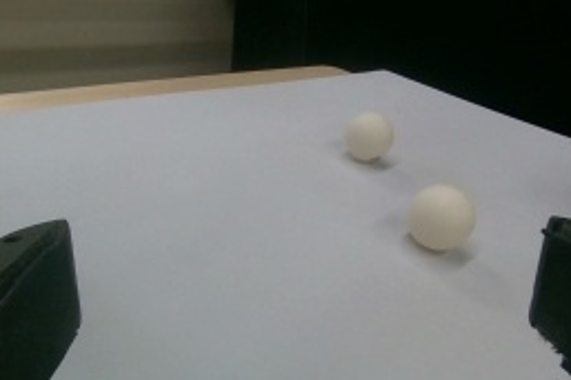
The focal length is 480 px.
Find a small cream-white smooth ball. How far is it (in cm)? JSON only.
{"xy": [443, 210], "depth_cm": 27.9}
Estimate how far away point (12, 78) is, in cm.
142.9
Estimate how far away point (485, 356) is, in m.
0.23
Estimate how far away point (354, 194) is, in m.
0.35
